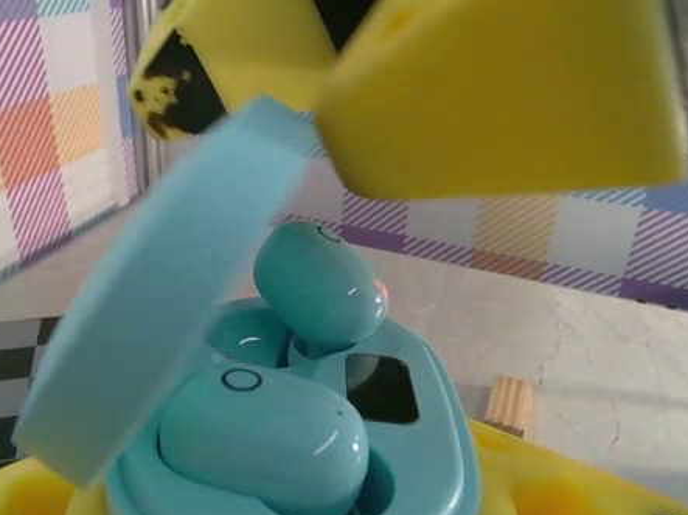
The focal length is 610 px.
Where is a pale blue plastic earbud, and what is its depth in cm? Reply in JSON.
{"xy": [269, 436], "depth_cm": 5.5}
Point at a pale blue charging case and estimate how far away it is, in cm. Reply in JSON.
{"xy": [137, 332], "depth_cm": 5.3}
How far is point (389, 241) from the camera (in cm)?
82.1
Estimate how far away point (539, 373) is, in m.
0.526
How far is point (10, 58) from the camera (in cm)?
65.4
